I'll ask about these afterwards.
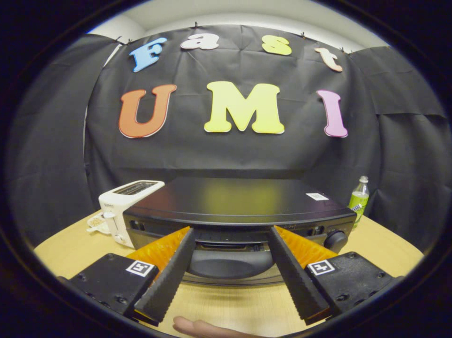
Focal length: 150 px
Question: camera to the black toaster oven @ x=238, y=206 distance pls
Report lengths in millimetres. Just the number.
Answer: 201

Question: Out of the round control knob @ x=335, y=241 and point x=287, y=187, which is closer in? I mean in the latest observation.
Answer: round control knob @ x=335, y=241

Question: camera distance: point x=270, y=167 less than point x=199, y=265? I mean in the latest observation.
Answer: no

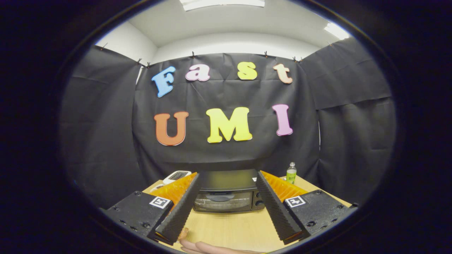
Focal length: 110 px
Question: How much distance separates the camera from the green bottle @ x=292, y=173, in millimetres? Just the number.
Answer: 524

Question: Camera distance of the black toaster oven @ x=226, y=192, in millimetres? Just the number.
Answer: 364

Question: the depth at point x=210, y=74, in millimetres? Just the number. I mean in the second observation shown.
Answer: 923

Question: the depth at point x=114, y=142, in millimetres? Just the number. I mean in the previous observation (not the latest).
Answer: 564

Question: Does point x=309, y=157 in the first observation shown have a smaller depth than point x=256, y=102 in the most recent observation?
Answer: yes

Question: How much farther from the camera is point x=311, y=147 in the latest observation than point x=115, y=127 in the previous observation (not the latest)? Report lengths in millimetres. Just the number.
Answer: 274

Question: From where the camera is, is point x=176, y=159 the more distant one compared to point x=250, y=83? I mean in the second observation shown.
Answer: no

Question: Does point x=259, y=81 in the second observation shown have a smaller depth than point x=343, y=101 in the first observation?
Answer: no

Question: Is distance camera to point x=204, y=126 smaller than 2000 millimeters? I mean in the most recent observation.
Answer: yes

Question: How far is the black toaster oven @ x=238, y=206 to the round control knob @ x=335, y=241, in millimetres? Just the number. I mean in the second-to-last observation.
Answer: 150

